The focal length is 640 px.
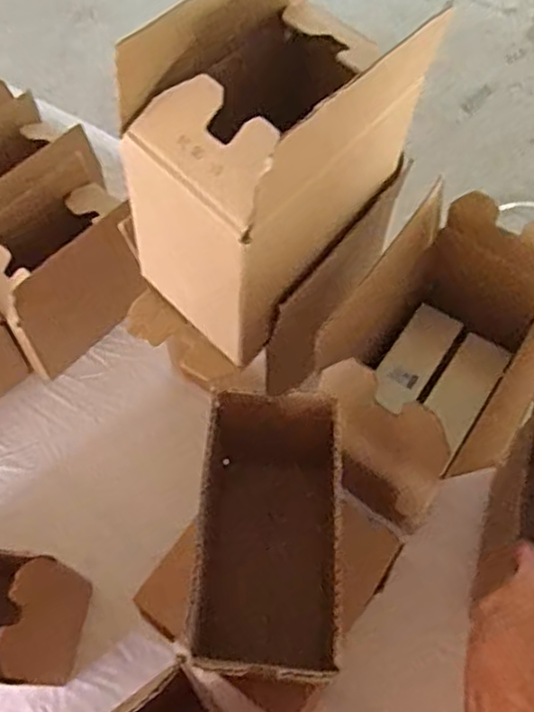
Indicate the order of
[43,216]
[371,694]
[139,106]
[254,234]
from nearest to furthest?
[254,234], [139,106], [371,694], [43,216]

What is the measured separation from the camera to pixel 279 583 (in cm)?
51.7

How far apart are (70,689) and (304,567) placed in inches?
10.10

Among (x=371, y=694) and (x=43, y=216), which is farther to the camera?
(x=43, y=216)

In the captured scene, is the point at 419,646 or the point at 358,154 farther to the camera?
the point at 419,646

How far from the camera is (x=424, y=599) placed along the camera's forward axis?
648 millimetres

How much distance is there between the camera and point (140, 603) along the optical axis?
0.525 m

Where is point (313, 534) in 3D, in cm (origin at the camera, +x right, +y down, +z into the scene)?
(3.9, 14.8, 52.6)

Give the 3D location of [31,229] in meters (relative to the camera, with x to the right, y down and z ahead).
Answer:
(-0.250, -0.134, 0.704)

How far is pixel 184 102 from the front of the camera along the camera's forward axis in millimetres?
453

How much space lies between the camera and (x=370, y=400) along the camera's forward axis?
0.495m

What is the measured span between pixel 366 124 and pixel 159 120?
149 mm

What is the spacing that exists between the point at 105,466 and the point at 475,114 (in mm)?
1870

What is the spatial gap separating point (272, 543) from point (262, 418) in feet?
0.357

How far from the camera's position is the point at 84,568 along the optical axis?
0.632 meters

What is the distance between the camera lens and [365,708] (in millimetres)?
614

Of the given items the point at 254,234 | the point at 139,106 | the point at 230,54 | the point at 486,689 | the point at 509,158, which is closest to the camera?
the point at 486,689

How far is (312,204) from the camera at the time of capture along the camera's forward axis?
48.9 cm

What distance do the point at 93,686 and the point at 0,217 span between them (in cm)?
46.3

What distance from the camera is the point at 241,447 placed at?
0.577m

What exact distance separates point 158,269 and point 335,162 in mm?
197

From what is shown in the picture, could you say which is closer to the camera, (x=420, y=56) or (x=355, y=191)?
(x=420, y=56)

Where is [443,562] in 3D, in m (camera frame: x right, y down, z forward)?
(0.185, 0.217, 0.660)
